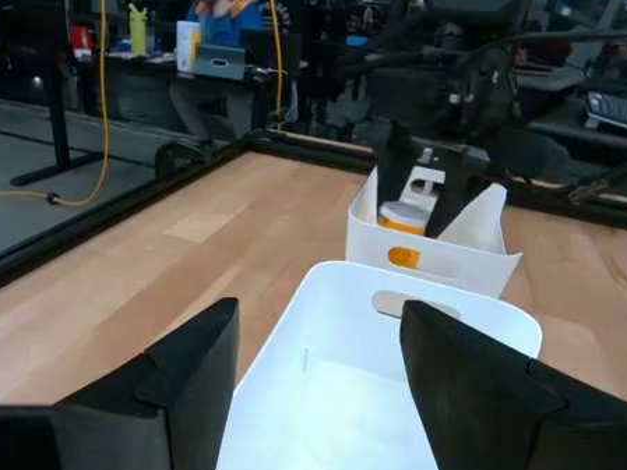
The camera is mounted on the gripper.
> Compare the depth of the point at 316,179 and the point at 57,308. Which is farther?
the point at 316,179
